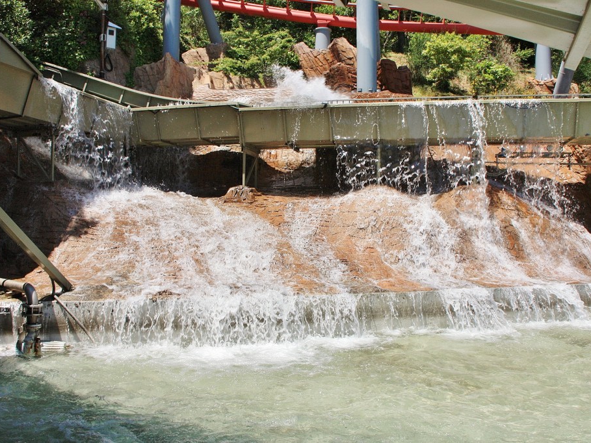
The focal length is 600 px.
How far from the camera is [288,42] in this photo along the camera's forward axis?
33846 millimetres

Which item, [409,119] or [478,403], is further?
[409,119]

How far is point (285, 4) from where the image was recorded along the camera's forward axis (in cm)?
3888

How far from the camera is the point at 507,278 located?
42.0 feet

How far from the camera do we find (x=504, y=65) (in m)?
32.0

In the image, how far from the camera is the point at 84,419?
6.17 m

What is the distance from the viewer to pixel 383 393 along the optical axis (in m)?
6.97

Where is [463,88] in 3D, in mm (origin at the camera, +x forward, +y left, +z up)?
(32465, -9154, 7256)

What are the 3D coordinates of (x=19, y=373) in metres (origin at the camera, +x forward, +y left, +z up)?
(7.72, 3.57, -1.97)

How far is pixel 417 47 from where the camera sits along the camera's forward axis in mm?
34099

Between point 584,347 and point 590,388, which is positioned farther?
point 584,347

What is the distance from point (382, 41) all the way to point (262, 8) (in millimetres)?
9356

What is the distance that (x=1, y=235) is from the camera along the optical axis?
12688 millimetres

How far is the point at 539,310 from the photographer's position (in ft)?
36.0

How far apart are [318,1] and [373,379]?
3096cm

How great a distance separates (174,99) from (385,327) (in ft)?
36.8

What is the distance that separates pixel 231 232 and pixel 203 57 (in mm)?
19433

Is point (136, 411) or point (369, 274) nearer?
point (136, 411)

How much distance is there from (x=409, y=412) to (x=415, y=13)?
38.9m

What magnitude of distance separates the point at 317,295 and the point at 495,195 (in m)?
7.43

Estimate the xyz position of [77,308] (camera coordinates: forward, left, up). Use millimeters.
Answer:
(9482, 3463, -1380)

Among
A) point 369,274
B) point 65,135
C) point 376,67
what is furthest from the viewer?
point 376,67

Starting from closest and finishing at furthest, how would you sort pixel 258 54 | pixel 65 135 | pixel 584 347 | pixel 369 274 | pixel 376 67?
pixel 584 347, pixel 369 274, pixel 65 135, pixel 376 67, pixel 258 54
